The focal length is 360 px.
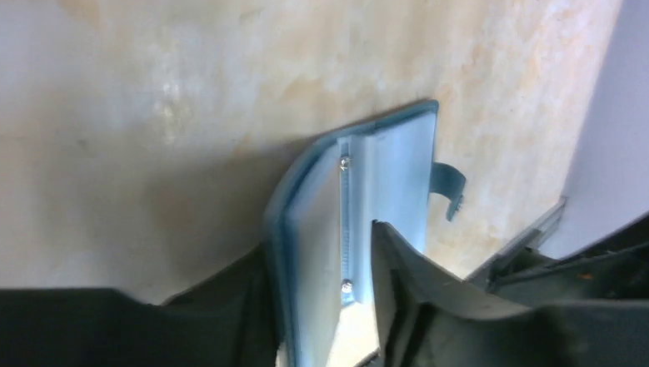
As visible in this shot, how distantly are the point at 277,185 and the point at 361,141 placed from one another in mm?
46

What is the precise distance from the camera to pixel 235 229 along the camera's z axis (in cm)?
13.5

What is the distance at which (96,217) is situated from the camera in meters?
0.100

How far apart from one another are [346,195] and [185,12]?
98mm

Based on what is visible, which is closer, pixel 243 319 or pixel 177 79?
pixel 243 319

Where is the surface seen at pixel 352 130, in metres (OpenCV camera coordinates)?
(0.013, -0.024, 0.164)

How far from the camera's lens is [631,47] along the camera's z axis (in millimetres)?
593

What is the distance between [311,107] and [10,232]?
0.100 meters

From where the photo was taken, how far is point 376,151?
0.541 ft

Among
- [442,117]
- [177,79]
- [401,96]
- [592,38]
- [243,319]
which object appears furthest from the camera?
[592,38]

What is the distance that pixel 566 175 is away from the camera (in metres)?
0.599

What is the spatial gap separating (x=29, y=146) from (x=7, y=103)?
0.010 meters

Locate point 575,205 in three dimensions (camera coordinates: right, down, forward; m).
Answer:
(0.502, 0.045, 0.702)

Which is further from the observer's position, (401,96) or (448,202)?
(448,202)

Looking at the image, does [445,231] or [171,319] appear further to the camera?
[445,231]

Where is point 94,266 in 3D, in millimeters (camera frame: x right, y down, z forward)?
(-66, 24, 103)

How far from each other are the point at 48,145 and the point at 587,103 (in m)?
0.693

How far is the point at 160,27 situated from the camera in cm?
9.8

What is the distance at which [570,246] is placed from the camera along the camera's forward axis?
0.719m

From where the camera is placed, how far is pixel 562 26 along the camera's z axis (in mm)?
357

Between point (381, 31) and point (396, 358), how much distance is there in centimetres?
13.4

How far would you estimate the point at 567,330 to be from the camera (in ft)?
0.104

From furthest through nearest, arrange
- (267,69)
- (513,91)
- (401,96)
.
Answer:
1. (513,91)
2. (401,96)
3. (267,69)
